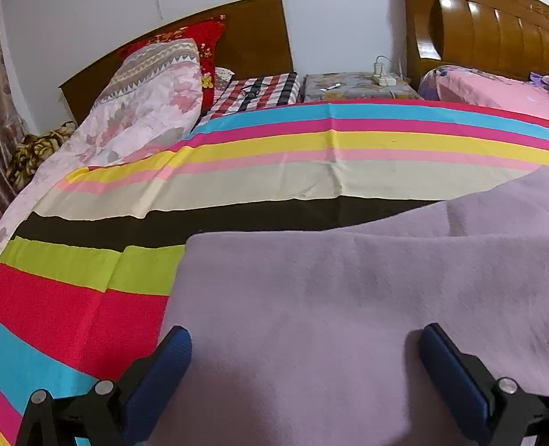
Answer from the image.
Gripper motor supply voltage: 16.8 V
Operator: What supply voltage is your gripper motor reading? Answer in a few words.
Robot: It reads 16.8 V.
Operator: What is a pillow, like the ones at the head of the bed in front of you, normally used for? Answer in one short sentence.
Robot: It is used to support the head while resting or sleeping.
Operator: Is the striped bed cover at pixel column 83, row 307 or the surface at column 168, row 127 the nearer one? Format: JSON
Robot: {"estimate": "striped bed cover at pixel column 83, row 307"}
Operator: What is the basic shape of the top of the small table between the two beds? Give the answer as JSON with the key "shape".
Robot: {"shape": "rectangular"}
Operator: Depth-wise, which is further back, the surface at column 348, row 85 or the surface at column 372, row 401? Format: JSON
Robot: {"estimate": "surface at column 348, row 85"}
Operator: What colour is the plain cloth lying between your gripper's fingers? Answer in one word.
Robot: Lilac
